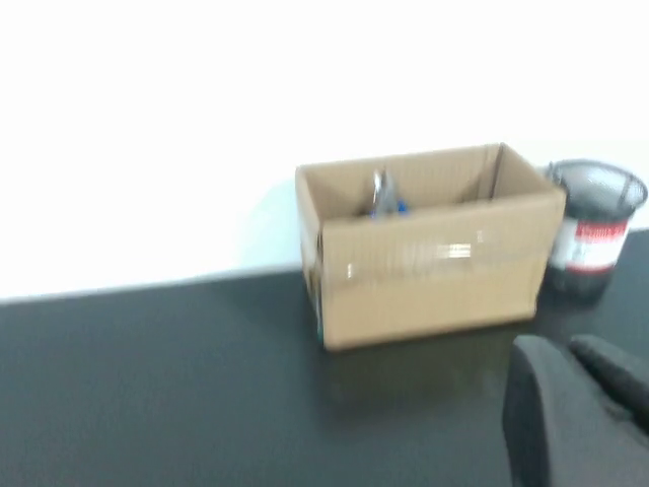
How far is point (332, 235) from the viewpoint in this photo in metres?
0.43

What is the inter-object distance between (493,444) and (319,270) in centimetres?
17.1

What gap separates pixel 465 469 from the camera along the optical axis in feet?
1.36

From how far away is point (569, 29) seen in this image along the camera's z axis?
0.52 m

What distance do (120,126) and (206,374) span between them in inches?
8.38

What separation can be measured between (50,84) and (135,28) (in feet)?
0.26

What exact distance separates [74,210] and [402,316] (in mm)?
295

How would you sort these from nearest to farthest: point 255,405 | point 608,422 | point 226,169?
1. point 608,422
2. point 255,405
3. point 226,169

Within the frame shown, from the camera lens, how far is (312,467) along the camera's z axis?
42.0cm

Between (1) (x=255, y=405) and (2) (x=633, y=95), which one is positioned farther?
(2) (x=633, y=95)

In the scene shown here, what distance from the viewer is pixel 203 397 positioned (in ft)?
1.54

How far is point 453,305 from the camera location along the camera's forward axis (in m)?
0.50

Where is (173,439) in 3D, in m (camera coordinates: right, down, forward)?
(-0.105, 0.130, 0.440)

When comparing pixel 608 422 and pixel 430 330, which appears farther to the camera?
pixel 430 330

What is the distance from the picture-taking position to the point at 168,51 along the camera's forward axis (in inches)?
18.81

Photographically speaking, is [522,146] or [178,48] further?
[522,146]

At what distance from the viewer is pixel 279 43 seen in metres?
0.49

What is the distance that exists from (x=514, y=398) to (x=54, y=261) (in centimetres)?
54.8

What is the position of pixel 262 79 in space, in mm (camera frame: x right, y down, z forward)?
(-48, -144, 501)

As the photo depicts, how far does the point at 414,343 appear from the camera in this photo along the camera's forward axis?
0.51 meters

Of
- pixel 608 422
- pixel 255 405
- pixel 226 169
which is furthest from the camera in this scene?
pixel 226 169

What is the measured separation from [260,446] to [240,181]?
0.23 m

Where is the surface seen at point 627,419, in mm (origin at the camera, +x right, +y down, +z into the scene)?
(41, 22, 82)
